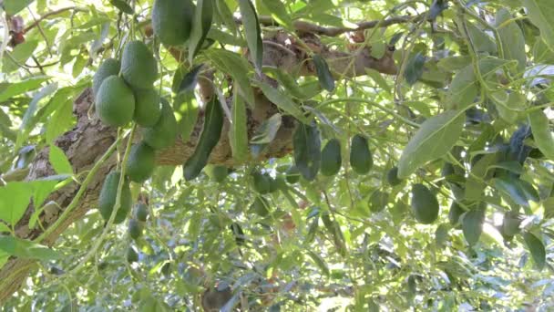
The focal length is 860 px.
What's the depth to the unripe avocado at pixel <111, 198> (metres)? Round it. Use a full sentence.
The distance from the camera to the unripe avocado at pixel <111, 198> is 1.5m.

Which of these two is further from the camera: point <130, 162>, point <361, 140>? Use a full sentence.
Checking point <130, 162> against point <361, 140>, the farther from the camera turns out to be point <361, 140>.

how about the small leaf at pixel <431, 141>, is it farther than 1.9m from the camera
No.

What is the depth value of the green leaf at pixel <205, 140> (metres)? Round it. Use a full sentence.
The range from the camera to the green leaf at pixel <205, 140> is 1.6m.

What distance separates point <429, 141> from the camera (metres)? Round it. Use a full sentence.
The distance between the lens and point <429, 141> is 1.5m.

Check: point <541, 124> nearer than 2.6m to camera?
Yes.

